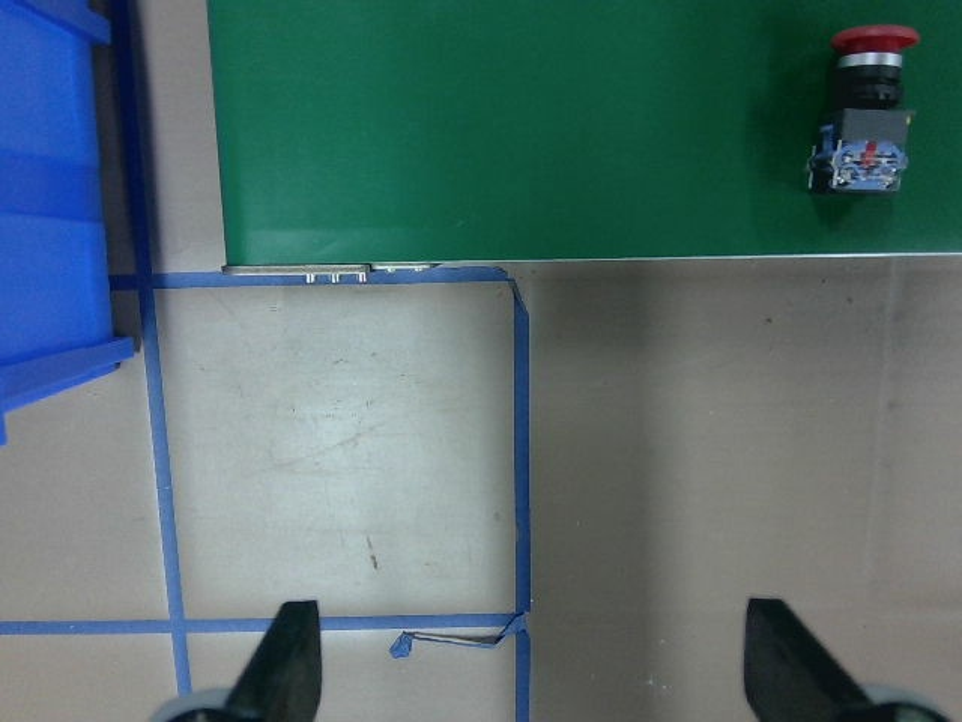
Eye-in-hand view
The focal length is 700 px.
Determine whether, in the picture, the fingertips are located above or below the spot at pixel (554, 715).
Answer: above
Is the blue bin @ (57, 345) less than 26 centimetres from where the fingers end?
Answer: no
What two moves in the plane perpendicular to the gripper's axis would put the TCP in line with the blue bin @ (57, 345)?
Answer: left: 25.1 centimetres, then up: 4.2 centimetres
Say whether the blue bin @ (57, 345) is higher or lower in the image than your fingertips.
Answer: higher
